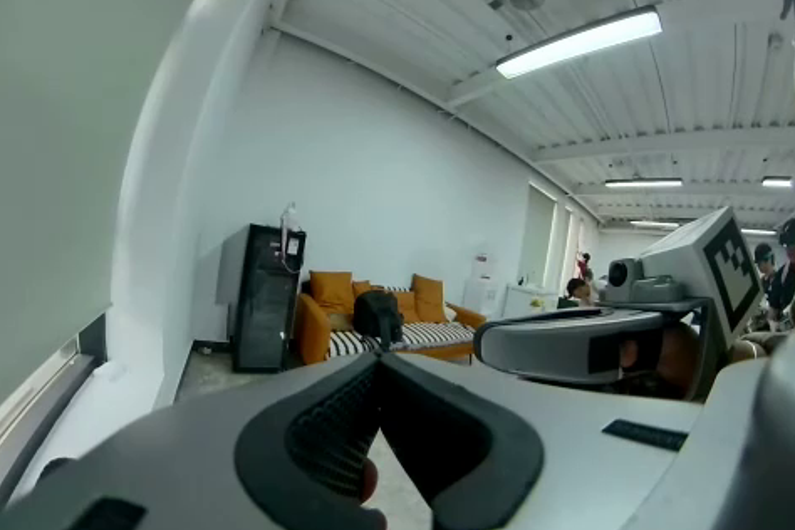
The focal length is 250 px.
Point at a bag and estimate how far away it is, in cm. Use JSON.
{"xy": [374, 316], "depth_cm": 167.8}
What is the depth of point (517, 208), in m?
3.333
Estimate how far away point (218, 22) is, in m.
0.766
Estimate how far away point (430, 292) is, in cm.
246.2
